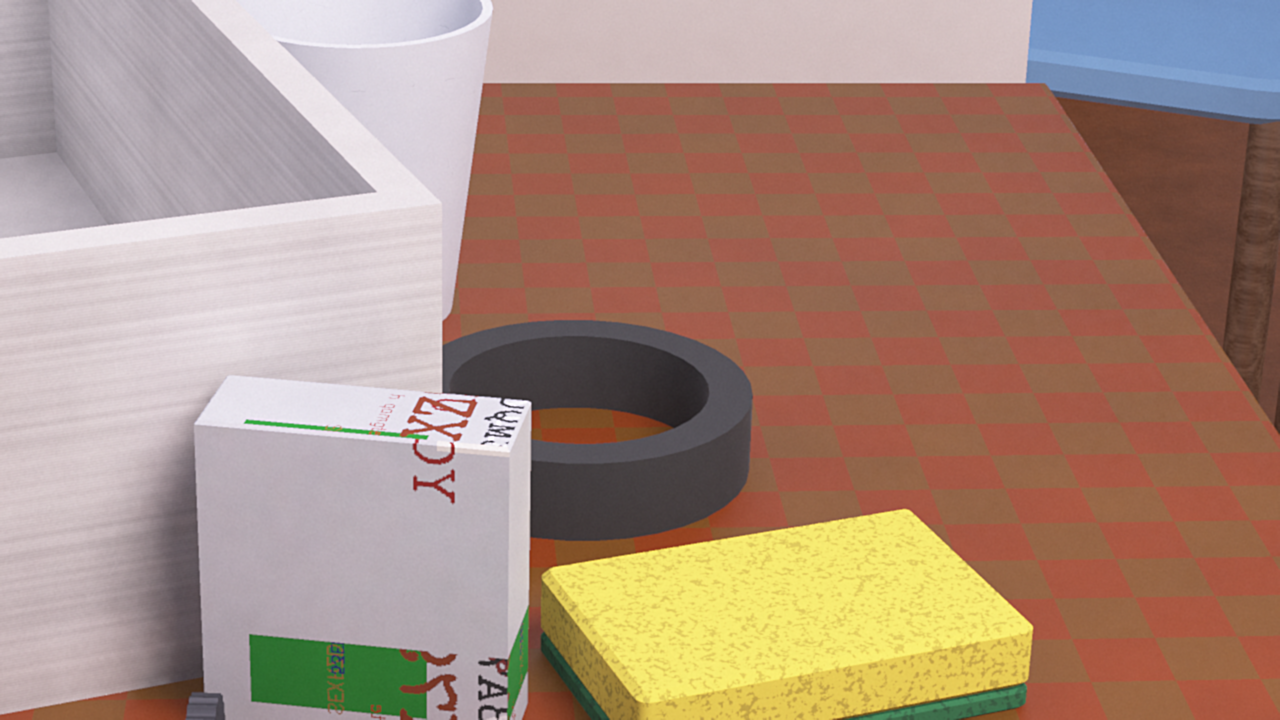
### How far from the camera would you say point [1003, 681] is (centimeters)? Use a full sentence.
The scene depth at point [1003, 681] is 71.5 cm.

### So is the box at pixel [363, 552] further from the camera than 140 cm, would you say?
no

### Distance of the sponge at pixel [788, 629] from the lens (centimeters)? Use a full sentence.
From the viewpoint of this photo, the sponge at pixel [788, 629] is 70.6 cm away.

